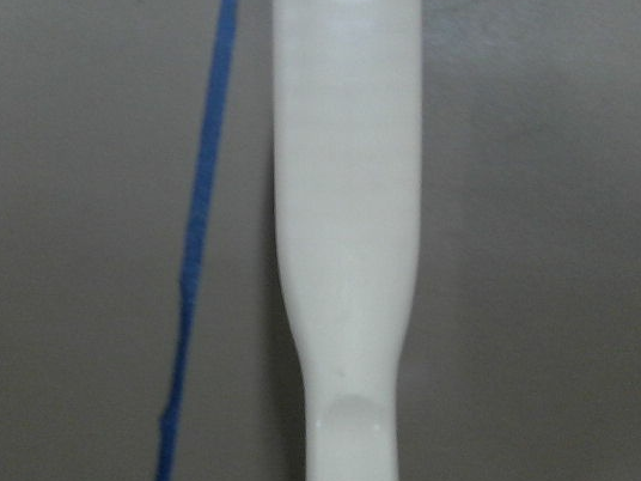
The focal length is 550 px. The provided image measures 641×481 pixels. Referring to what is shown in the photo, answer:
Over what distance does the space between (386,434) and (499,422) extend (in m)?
0.128

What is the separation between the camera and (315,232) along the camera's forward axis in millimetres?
134

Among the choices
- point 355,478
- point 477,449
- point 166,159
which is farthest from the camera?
point 166,159

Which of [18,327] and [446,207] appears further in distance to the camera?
[18,327]

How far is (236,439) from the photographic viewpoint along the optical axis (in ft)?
0.837

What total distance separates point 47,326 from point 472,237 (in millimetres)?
208

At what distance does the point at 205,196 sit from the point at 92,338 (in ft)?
0.290

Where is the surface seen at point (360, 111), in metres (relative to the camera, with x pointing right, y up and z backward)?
(0.010, 0.031, -0.134)

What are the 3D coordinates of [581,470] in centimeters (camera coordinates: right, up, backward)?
(11.0, -9.7, -23.7)

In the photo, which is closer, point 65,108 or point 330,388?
point 330,388

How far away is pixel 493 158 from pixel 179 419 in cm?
18.6

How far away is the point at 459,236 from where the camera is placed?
24.5cm

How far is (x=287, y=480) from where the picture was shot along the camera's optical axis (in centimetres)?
25.2

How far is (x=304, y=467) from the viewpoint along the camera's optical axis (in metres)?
0.251

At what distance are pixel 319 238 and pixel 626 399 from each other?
177 mm

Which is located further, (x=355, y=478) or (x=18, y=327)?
(x=18, y=327)

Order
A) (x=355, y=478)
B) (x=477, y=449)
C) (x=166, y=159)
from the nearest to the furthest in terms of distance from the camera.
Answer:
(x=355, y=478) < (x=477, y=449) < (x=166, y=159)

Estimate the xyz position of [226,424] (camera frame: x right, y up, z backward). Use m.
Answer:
(-0.044, -0.085, -0.256)

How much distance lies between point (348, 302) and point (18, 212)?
0.701 ft

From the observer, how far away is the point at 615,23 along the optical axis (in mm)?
240

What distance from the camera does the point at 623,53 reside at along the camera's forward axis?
23.9 centimetres

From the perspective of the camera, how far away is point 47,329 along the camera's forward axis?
10.57 inches

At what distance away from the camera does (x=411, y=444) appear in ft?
0.805
